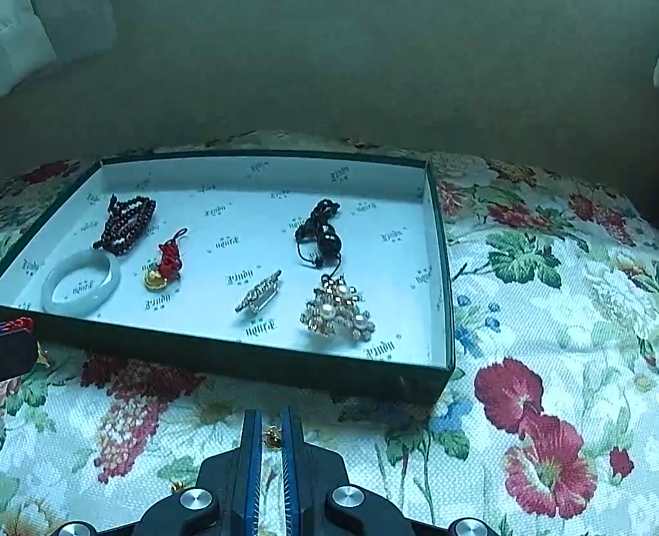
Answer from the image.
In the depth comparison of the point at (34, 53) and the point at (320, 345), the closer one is the point at (320, 345).
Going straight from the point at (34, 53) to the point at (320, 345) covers forty-five centimetres.
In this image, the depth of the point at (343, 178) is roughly thirty-five centimetres.
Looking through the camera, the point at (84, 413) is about nineteen centimetres away.
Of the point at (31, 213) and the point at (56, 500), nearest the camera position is the point at (56, 500).
